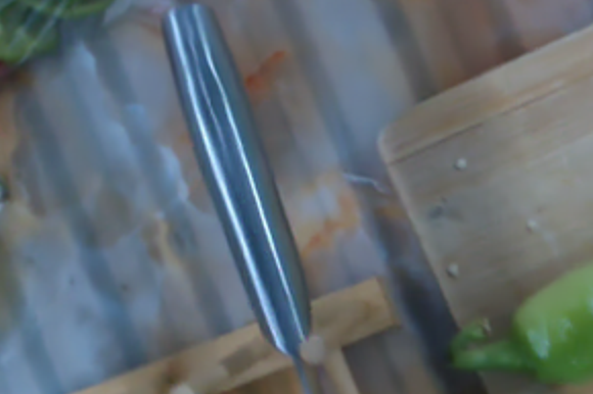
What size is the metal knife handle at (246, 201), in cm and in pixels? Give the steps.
Physical size ≈ 12.0 cm
Edges: (182, 6), (296, 353)
Size in pixels = √((296 - 182)² + (353 - 6)²) = 365 px
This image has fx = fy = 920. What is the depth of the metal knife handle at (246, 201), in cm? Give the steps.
Distance from the camera = focal length · physical size / size in pixels = 920 · 12.0 / 365 = 30.2 cm
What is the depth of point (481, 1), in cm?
38.3
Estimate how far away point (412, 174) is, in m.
0.370
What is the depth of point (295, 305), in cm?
29.4
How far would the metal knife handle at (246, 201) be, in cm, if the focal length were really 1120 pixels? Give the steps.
Distance from the camera = focal length · physical size / size in pixels = 1120 · 12.0 / 365 = 36.8 cm
